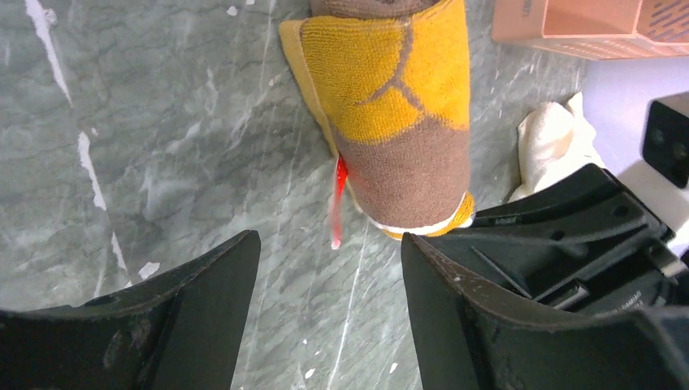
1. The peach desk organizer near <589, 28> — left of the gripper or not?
No.
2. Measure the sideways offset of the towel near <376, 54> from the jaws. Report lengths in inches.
Right 0.8in.
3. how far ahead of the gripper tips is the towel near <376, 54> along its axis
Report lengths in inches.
2.2in.
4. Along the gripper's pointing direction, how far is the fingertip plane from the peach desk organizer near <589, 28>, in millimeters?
212mm.
